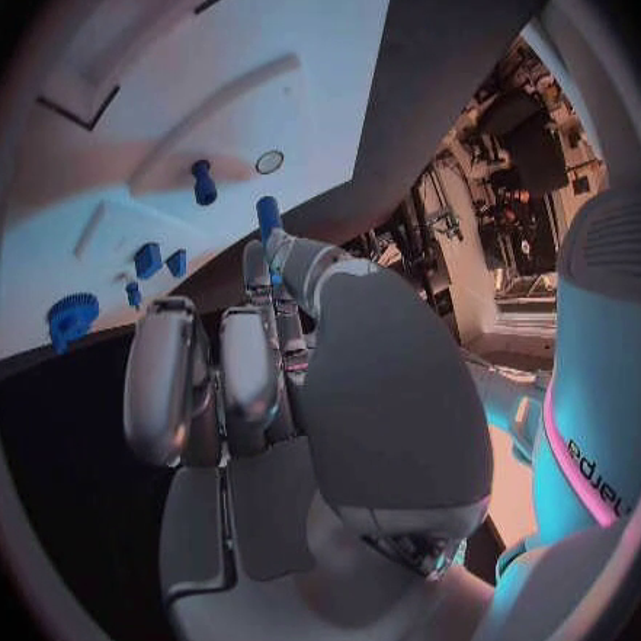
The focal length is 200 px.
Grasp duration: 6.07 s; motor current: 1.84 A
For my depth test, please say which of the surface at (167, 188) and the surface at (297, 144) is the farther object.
surface at (297, 144)
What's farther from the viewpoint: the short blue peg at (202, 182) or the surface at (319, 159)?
surface at (319, 159)
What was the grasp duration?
The grasp duration was 6.07 s.
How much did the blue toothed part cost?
I can't tell its cost from the photo.
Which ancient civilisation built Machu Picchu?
The Inca
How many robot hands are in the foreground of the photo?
One hand
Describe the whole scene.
A grey robotic hand is in the foreground, next to a pale table with several small blue parts on it. Part of a light-coloured robot arm with a pink stripe is on the right. Behind it is a cluttered room in warm, brownish light.
